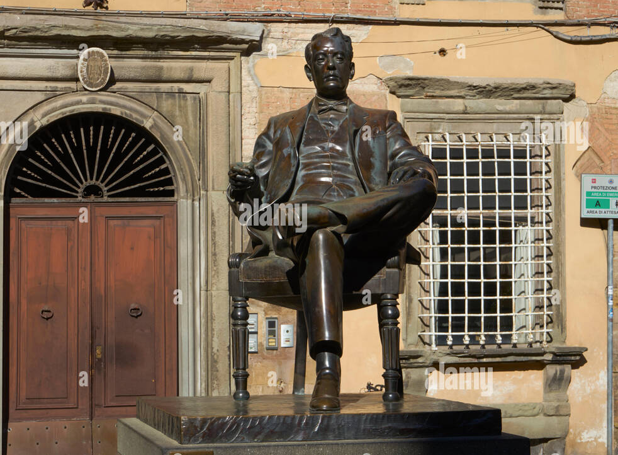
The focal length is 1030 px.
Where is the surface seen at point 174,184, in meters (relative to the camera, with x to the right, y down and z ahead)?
(-1.23, -0.39, 9.33)

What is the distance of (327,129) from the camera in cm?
496

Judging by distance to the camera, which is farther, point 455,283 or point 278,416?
point 455,283

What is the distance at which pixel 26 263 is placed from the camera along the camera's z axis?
29.7 feet

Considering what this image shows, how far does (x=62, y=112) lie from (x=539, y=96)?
436 cm

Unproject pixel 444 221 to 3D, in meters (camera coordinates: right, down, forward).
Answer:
(1.26, -0.06, 9.65)

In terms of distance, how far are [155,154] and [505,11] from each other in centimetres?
354

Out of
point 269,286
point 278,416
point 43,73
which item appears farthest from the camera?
point 43,73

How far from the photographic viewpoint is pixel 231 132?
361 inches

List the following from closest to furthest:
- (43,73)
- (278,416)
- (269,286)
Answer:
1. (278,416)
2. (269,286)
3. (43,73)

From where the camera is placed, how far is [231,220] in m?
9.09

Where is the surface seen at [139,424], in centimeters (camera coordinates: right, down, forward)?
(-80, 93, 482)

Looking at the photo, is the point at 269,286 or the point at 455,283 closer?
the point at 269,286

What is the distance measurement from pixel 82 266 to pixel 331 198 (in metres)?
4.90

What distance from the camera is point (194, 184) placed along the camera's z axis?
9.15 meters

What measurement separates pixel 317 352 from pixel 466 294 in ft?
18.4

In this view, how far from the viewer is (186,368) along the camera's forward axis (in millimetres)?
9080

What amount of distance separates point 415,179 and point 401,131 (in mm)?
510

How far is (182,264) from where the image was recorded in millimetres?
9142

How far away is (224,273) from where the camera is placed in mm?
9013

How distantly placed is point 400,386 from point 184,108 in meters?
5.15

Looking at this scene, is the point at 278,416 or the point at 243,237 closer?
the point at 278,416

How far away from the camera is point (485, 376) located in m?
9.41
